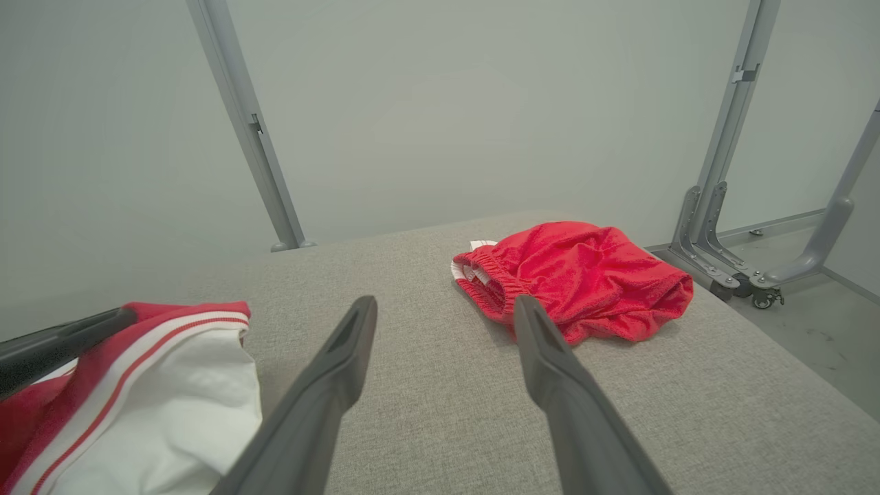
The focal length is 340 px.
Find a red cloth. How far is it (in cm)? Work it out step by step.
Pixel: (609, 291)
Edges: (463, 289), (689, 276)
Apparent size = sqrt((689 - 463)**2 + (289 - 276)**2) = 226 px
Real size ~ 17.2 cm
Depth = focal length * real size / apparent size = 340 * 17.2 / 226 = 25.9 cm
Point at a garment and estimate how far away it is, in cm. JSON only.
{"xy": [135, 423], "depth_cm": 17.2}
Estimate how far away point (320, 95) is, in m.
0.61
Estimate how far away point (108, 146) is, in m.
0.60
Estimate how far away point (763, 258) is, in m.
0.90
